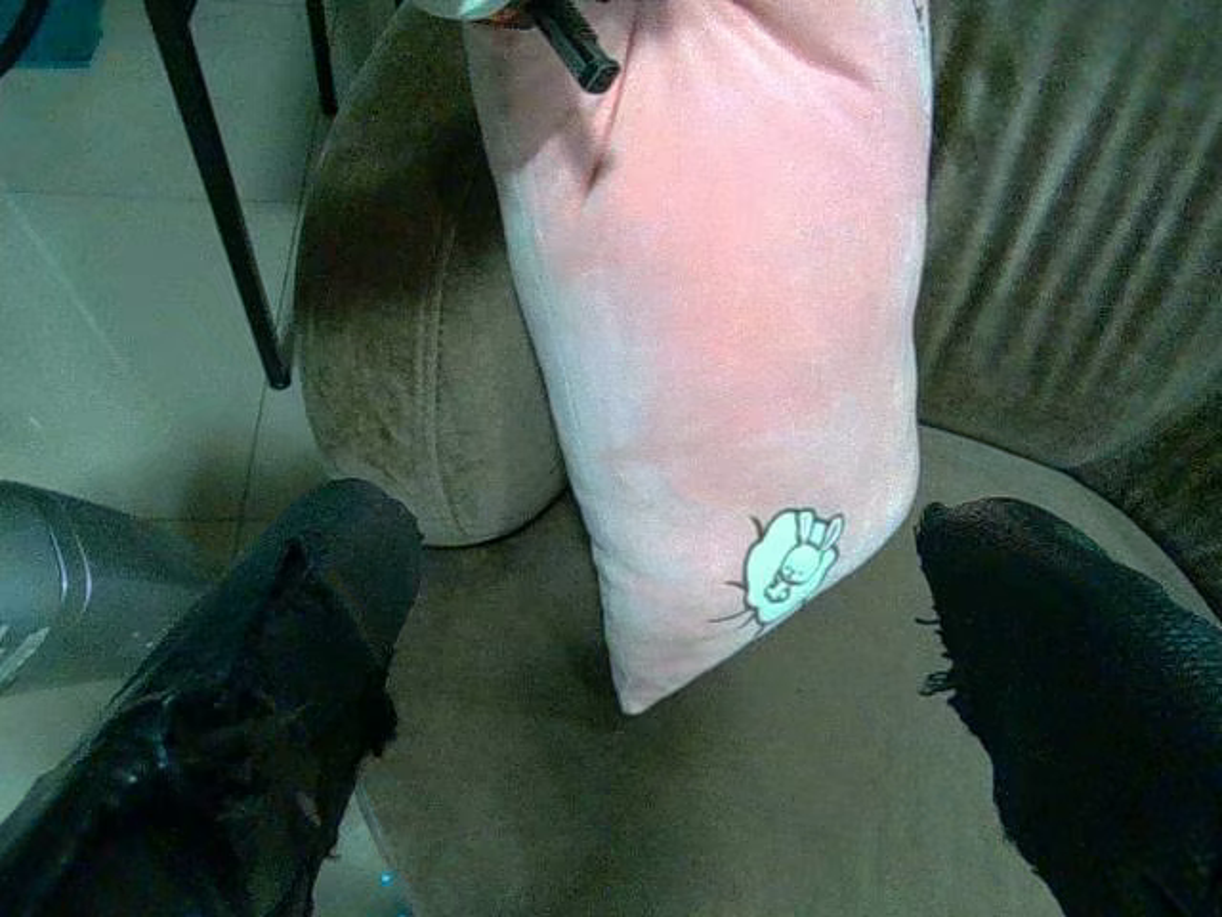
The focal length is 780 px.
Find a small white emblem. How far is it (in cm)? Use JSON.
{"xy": [791, 566], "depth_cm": 43.7}
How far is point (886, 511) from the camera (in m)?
0.476
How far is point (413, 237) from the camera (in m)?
0.397
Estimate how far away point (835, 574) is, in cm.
47.0
